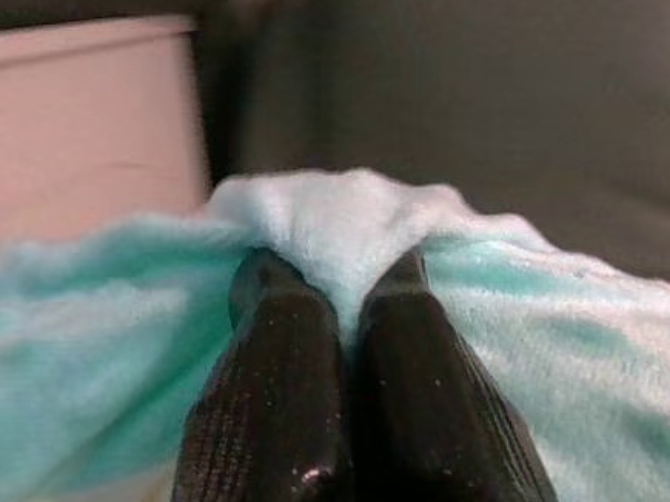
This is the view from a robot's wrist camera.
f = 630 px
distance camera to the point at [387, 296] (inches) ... 3.0
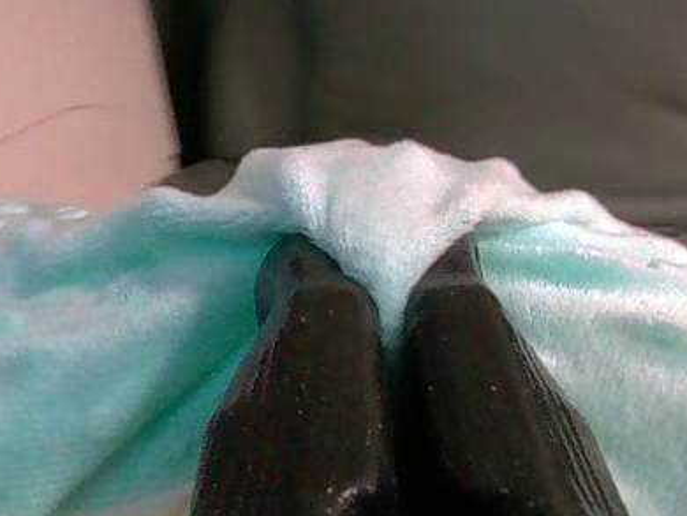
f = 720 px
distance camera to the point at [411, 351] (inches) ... 2.9
